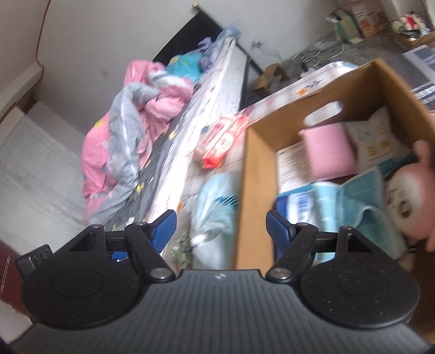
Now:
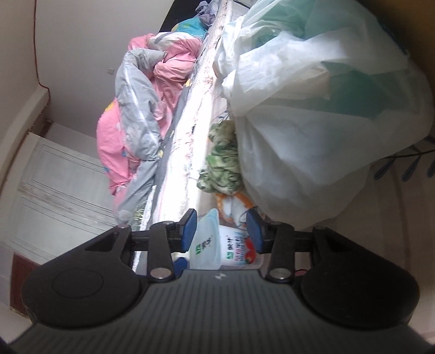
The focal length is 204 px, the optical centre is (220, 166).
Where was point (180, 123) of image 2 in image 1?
[160, 191]
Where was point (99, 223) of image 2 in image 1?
[62, 213]
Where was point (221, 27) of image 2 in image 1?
[212, 89]
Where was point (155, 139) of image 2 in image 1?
[134, 171]
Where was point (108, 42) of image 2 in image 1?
[111, 45]
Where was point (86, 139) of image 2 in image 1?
[66, 128]
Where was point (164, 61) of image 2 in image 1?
[156, 99]
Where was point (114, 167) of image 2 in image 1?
[92, 177]
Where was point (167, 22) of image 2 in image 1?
[170, 45]
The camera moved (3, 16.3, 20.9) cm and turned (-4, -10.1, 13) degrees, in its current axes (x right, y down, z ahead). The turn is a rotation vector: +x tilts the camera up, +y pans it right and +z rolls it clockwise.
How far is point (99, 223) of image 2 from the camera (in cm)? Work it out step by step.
In image 1: (62, 213)
Lens distortion: too large to triangulate
Estimated depth ≈ 226.2 cm
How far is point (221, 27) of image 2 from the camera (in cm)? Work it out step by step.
In image 1: (212, 89)
Lens distortion: too large to triangulate
Estimated depth ≈ 77.3 cm
